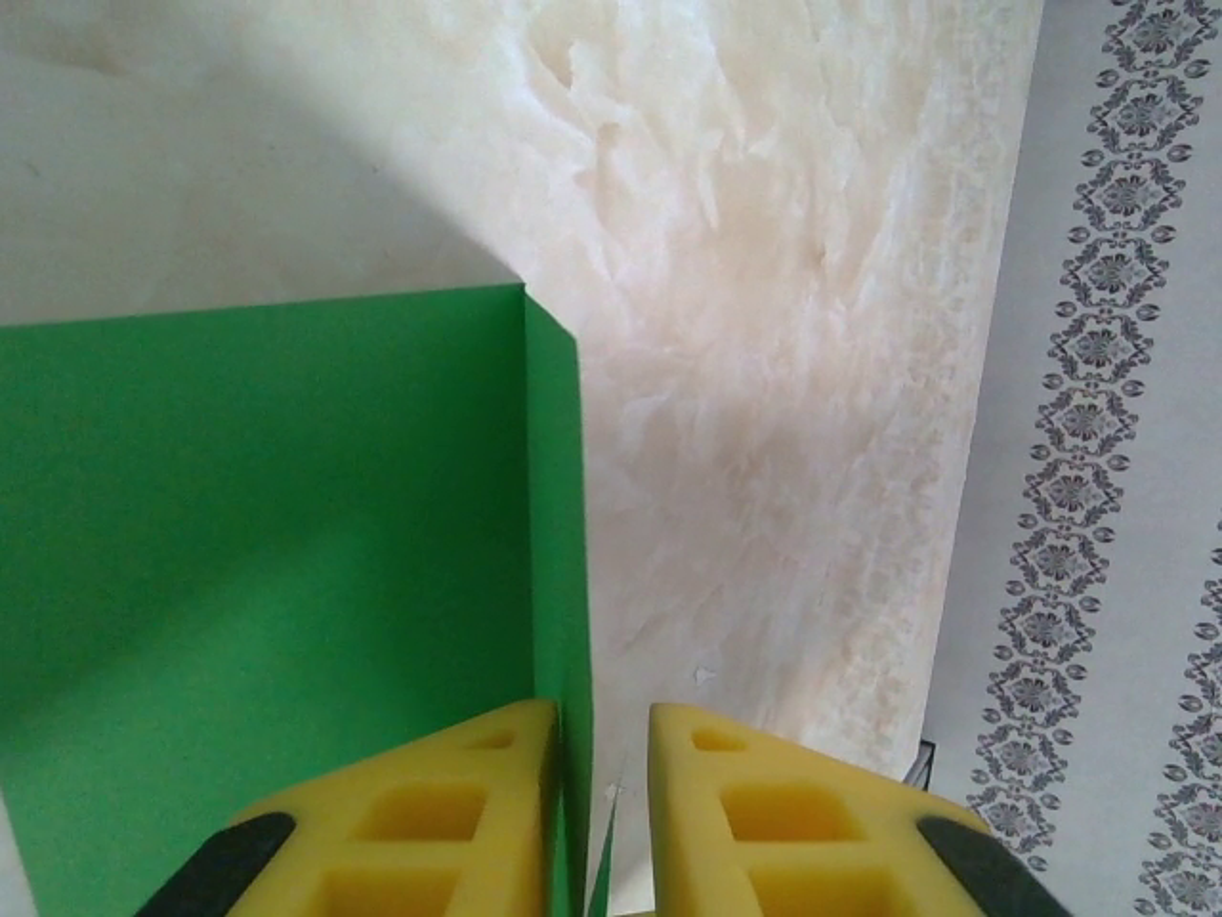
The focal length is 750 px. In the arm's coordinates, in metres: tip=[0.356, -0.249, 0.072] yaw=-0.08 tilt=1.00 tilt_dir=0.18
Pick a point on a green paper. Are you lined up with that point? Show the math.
Green paper: at (294, 553)
Where the gripper would land if lowered straight down: (333, 630)
Gap right in the image ≈ -0.006 m
Gap up in the image ≈ 0.015 m
Image right, in the arm's axes = (cos(yaw), sin(yaw)) = (cos(-0.08), sin(-0.08)) = (0.997, -0.080)
Image up, in the arm's axes = (-sin(yaw), cos(yaw)) = (0.080, 0.997)
Move = gap right · image right + gap up · image up = -0.006 · (0.997, -0.080) + 0.015 · (0.080, 0.997) = (-0.005, 0.015) m
Goal = tip + move = (0.356, -0.249) + (-0.005, 0.015) = (0.351, -0.234) m
Distance to move = √((-0.005)² + 0.015²) = 0.016 m
Lined up (within 0.02 m)? 0.016 < 0.02, so yes
